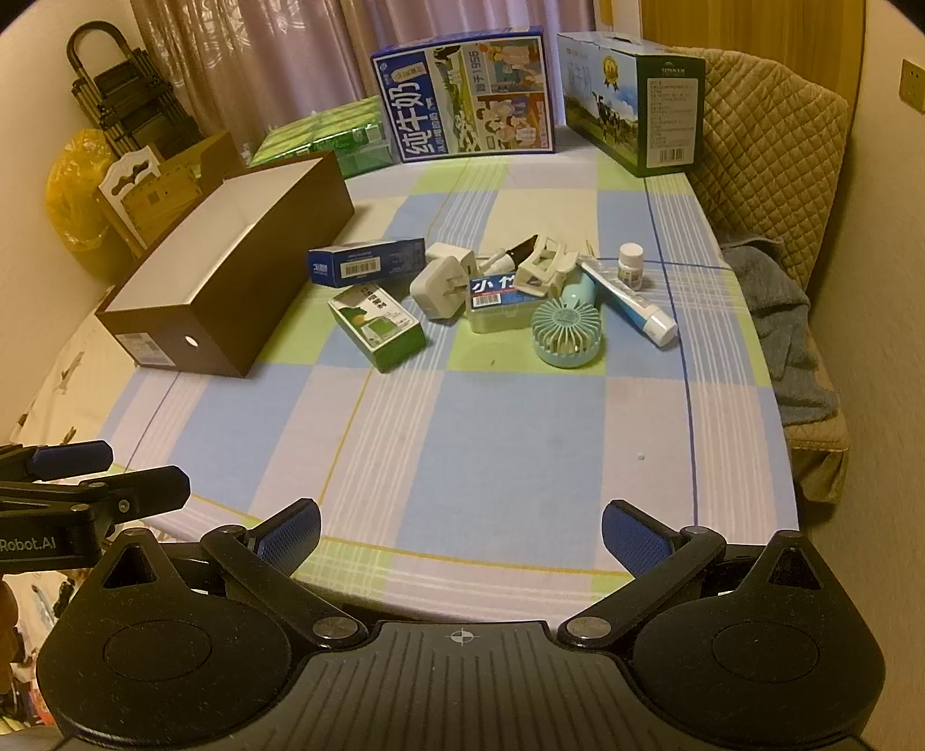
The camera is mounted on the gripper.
A straight line from the small teal fan at column 566, row 332 to the brown cardboard box at column 200, row 306 would be 14 in long.
Looking through the camera, the brown cardboard box at column 200, row 306 is about 15 in away.
